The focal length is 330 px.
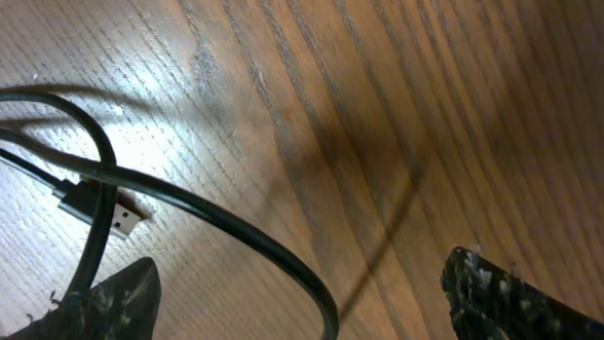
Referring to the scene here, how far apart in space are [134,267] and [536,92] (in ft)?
0.520

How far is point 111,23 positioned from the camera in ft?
0.414

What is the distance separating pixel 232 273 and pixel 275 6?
121 millimetres

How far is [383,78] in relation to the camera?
0.440 ft

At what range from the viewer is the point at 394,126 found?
0.460ft

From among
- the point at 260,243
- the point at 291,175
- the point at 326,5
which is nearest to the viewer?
the point at 260,243

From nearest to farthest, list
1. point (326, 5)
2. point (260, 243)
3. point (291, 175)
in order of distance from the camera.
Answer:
point (260, 243), point (326, 5), point (291, 175)

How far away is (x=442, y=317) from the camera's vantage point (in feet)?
0.565

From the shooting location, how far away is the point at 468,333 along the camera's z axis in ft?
0.282

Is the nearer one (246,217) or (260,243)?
(260,243)

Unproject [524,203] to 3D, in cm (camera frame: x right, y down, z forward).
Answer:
(10.0, 1.5, 15.2)

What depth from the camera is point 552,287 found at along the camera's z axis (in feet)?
0.547

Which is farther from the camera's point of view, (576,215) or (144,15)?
(576,215)

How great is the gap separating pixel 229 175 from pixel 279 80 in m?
0.046

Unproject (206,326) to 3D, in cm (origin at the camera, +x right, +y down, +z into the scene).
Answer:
(-5.0, 8.1, 17.3)

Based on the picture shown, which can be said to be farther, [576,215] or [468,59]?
[576,215]

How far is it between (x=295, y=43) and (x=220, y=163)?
0.195ft

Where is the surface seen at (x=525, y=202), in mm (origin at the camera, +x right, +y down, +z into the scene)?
(101, 15, 152)

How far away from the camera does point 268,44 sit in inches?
5.10

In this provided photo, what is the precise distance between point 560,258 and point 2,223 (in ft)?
0.873

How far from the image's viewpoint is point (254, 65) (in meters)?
0.132

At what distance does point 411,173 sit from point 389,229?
0.094 ft

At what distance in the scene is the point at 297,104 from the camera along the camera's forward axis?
0.137 metres
